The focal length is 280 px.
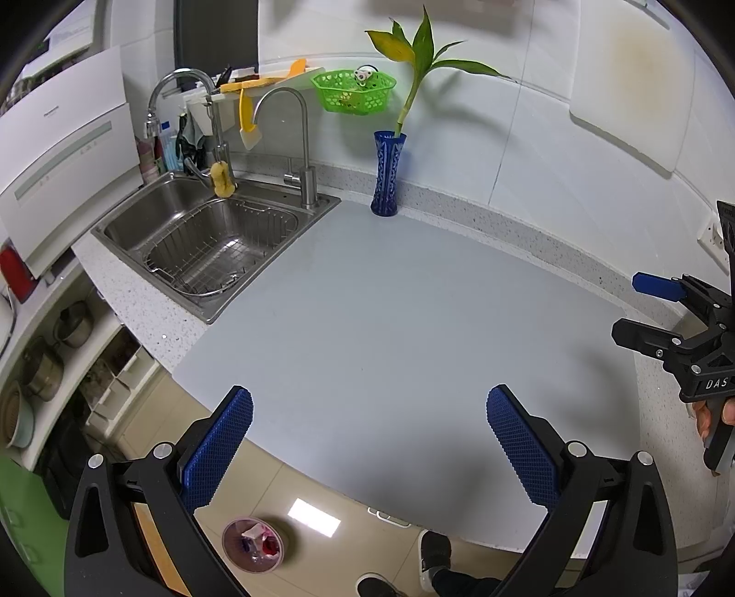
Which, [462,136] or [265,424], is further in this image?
[462,136]

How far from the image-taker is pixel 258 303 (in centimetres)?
40.1

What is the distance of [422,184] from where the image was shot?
21.79 inches

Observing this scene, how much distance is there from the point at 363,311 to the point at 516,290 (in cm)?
27.6

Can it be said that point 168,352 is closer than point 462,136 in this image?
Yes

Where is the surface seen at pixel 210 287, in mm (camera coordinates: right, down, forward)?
(-391, -58, 614)

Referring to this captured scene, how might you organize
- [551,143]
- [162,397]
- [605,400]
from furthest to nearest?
1. [162,397]
2. [551,143]
3. [605,400]

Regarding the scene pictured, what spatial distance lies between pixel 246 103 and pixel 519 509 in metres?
0.74

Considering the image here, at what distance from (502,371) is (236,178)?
0.80 metres

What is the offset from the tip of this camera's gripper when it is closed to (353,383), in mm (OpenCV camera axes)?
(-19, 53, 202)

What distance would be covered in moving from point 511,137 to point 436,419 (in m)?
0.49

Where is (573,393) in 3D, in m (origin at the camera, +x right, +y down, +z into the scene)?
(0.301, 0.123, 0.328)

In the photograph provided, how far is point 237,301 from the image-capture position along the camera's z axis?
0.40 meters

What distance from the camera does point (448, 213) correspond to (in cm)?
56.4

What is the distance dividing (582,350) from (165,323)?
2.261 ft

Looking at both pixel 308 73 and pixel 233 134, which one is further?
pixel 233 134

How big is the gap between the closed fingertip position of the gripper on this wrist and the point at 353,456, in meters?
0.19

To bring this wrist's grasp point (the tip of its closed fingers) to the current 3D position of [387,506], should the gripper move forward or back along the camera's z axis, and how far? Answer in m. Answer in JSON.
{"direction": "forward", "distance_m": 0.111}

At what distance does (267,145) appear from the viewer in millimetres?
638

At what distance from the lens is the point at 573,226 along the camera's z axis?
1.465ft

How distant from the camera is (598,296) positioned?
0.47 meters

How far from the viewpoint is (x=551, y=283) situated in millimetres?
478

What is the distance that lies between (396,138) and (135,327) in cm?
55.7

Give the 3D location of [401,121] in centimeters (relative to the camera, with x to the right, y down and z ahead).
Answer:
(5.5, -32.9, 41.1)

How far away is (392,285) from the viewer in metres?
0.44

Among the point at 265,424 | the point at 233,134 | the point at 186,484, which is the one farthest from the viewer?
the point at 233,134

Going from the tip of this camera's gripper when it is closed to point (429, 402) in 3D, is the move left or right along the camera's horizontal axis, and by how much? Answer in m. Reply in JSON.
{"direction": "right", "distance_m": 0.071}
